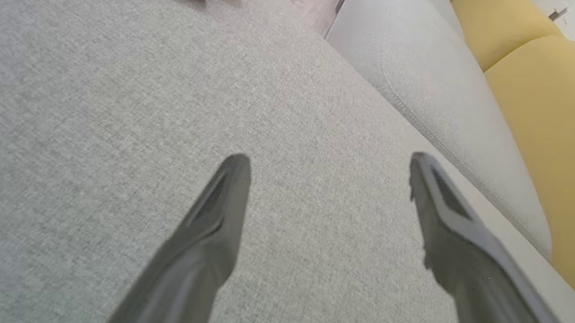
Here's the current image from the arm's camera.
**Question:** Estimate the distance from the camera to the point at x=544, y=205. Measure in meters.
**Answer:** 0.904 m

**Question:** Estimate the distance from the camera to the point at x=506, y=101. Measure in meters.
**Answer:** 1.327 m

**Question:** Estimate the distance from the camera to the point at x=81, y=277. Measure in meters.
**Answer:** 0.150 m

**Question:** Estimate the distance from the camera to the point at x=116, y=34. Measure in meters.
**Answer:** 0.214 m

**Question:** Estimate the distance from the camera to the point at x=6, y=200. Measure in meters.
**Answer:** 0.146 m

**Question:** Estimate the distance from the camera to the point at x=97, y=18. Measure in meters.
**Answer:** 0.212 m

**Question:** Next, the distance between the point at x=116, y=34 and the point at x=81, y=277. Measure in meters.
**Answer:** 0.127 m

**Question:** Give an estimate of the distance between the point at x=97, y=18 and the point at x=506, y=101. Measure in meters.
**Answer:** 1.423 m

